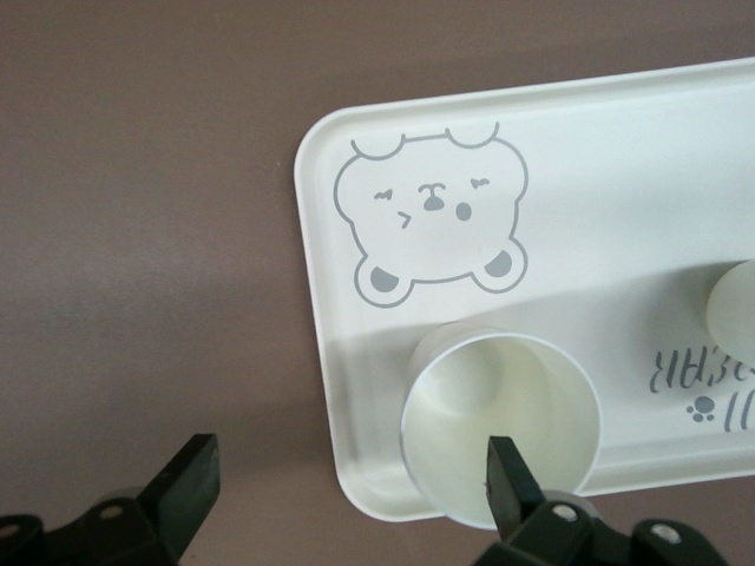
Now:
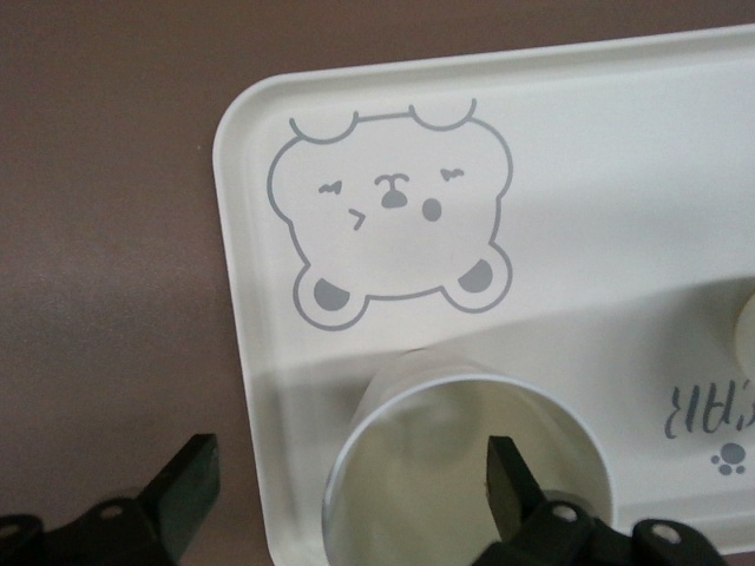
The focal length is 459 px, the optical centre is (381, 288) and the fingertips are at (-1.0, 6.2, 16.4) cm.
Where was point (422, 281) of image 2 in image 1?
[456, 268]
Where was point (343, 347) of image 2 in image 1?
[394, 320]
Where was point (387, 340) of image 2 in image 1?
[428, 314]
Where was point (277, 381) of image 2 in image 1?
[342, 348]
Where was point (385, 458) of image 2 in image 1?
[427, 407]
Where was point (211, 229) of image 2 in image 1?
[289, 228]
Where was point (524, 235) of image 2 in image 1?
[537, 231]
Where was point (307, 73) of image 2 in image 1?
[366, 107]
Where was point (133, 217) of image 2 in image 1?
[227, 220]
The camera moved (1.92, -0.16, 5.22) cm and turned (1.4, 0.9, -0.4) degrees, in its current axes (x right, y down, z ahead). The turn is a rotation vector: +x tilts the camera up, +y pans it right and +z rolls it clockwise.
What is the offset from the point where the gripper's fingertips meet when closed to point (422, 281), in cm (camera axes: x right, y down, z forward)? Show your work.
Same point in image 1: (456, 268)
Lens distortion: small
Corrected for the turn = (456, 268) rotated by (-1.4, -0.9, 0.4) degrees = (449, 280)
Shift in x = 449 − 422 = 27 px
Pixels from centre = 449 − 381 = 68 px
Depth = (focal length × move right − pixels from centre × move ahead) ÷ shift = (459 × 1.92 − 68 × 5.22) ÷ 27 = (881.28 − 354.96) ÷ 27 = 526.32 ÷ 27 = 19.5 cm
Right of the camera = (x − centre x) × depth ÷ focal length = (422 − 381) × 19.5 ÷ 459 = 1.7 cm
Down from the camera = (y − centre y) × depth ÷ focal length = (281 − 288) × 19.5 ÷ 459 = -0.3 cm
Offset = (right, down, depth) − fingertips = (1.7, -0.3, 19.5) − (-1.0, 6.2, 16.4) = (2.7, -6.5, 3.1) cm
Between the fingers? no
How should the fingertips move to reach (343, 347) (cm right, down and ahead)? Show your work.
Same point in image 1: (394, 320)
Lens distortion: small
Corrected for the turn = (394, 320) rotated by (-1.4, -0.9, 0.4) degrees = (387, 331)
Shift in x = 387 − 343 = 44 px
Pixels from centre = 387 − 381 = 6 px
Depth = (focal length × move right − pixels from centre × move ahead) ÷ shift = (459 × 1.92 − 6 × 5.22) ÷ 44 = (881.28 − 31.32) ÷ 44 = 849.96 ÷ 44 = 19.3 cm
Right of the camera = (x − centre x) × depth ÷ focal length = (343 − 381) × 19.3 ÷ 459 = -1.6 cm
Down from the camera = (y − centre y) × depth ÷ focal length = (347 − 288) × 19.3 ÷ 459 = 2.5 cm
Offset = (right, down, depth) − fingertips = (-1.6, 2.5, 19.3) − (-1.0, 6.2, 16.4) = (-0.6, -3.7, 2.9) cm
Between the fingers? no
